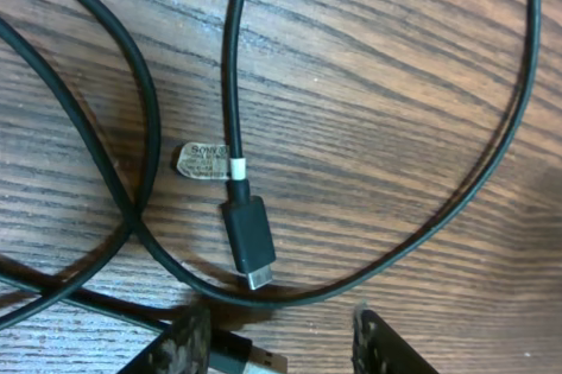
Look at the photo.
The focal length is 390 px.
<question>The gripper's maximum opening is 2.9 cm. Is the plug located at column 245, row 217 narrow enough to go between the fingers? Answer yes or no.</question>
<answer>yes</answer>
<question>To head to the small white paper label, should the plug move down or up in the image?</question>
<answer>up</answer>
